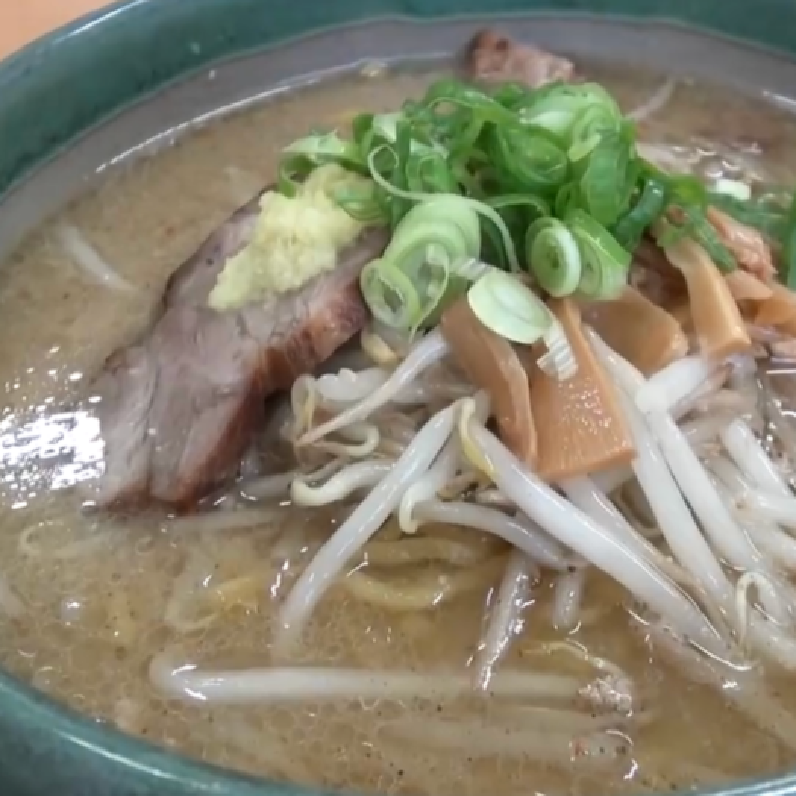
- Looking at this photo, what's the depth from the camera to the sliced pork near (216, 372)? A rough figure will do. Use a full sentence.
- The sliced pork near (216, 372) lies at roughly 295 millimetres from the camera.
